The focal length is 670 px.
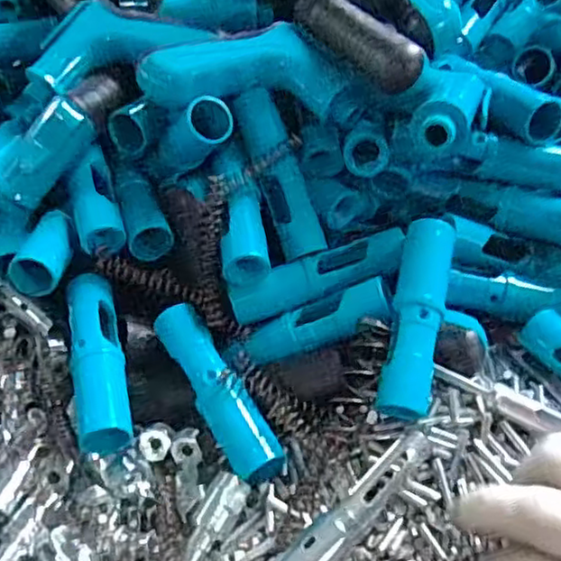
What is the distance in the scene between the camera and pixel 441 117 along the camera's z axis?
1.271 ft

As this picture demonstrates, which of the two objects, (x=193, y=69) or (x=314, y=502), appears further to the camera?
(x=193, y=69)

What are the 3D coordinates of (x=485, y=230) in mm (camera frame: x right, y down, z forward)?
(138, -34, 449)

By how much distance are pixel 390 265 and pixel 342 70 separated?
0.136 meters

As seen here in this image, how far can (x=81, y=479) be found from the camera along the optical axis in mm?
406

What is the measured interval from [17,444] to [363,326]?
0.723ft

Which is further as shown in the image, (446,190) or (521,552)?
(446,190)

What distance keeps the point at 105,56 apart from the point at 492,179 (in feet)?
0.960

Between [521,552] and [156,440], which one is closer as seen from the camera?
[521,552]

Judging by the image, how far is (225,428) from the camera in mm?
399

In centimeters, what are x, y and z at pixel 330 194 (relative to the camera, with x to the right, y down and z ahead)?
(3.5, -5.9, 46.4)

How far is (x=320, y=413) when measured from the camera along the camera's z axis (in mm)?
404

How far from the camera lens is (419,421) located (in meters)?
0.386

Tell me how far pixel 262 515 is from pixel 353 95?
0.888 feet

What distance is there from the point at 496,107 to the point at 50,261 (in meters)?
0.311

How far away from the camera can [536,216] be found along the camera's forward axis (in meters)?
0.447

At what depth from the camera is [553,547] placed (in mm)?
262

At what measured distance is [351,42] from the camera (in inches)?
17.24

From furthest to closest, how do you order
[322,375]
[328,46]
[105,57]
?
[105,57], [328,46], [322,375]

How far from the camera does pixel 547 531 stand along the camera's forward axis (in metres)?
0.262

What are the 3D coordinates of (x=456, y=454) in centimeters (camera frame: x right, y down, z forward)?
(9.9, 9.7, 37.2)

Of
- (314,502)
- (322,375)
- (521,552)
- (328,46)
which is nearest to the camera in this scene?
(521,552)

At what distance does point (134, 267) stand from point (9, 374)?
0.112 m
